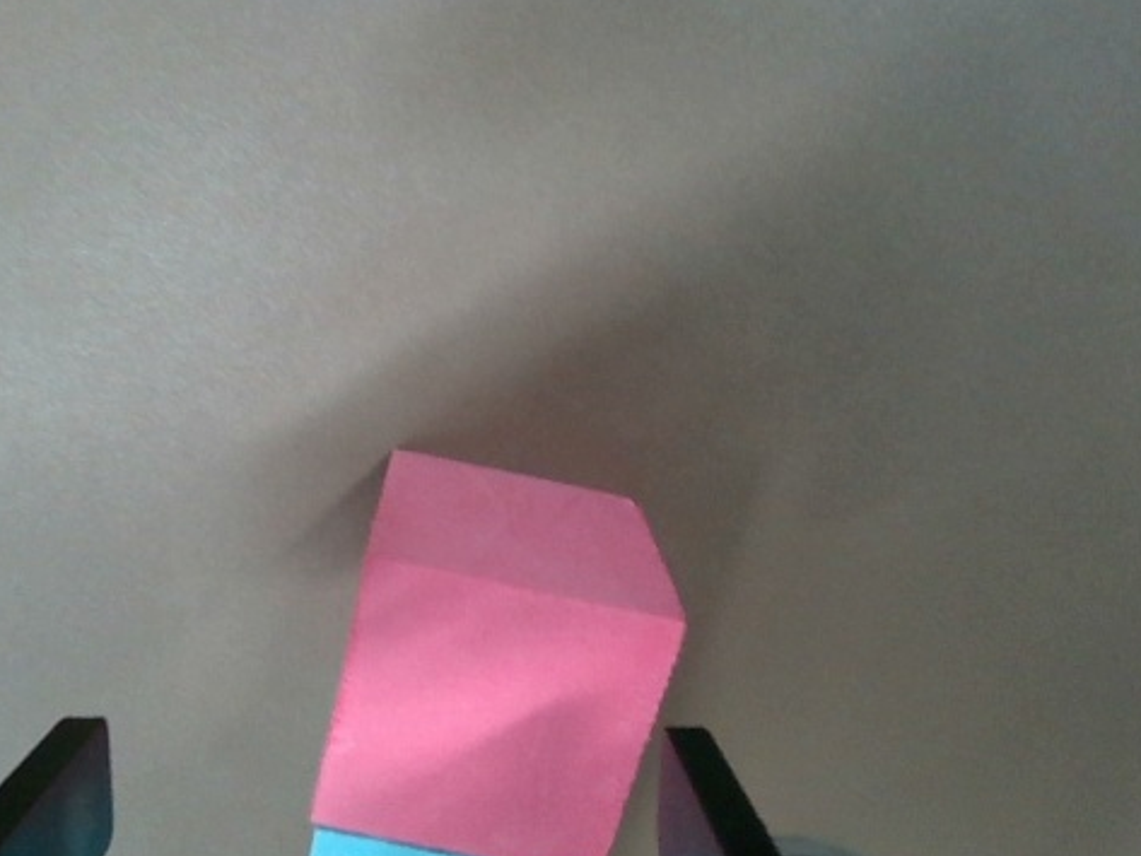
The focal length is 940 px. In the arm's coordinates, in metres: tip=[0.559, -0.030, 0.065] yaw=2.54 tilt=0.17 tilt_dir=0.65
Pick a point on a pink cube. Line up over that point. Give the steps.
Pink cube: at (500, 669)
Spot straight below the gripper: (394, 729)
Error right in the image ≈ 0.020 m
Error up in the image ≈ 0.013 m
Image right, in the arm's axes = (cos(yaw), sin(yaw)) = (cos(2.54), sin(2.54)) = (-0.824, 0.566)
Image up, in the arm's axes = (-sin(yaw), cos(yaw)) = (-0.566, -0.824)
Move = error right × image right + error up × image up = 0.020 × (-0.824, 0.566) + 0.013 × (-0.566, -0.824) = (-0.024, 0.001) m
Target = tip + move = (0.559, -0.030) + (-0.024, 0.001) = (0.535, -0.029) m
Distance to move = √((-0.024)² + 0.001²) = 0.024 m
Already lined up (within 0.02 m)? 0.024 ≥ 0.02, so no
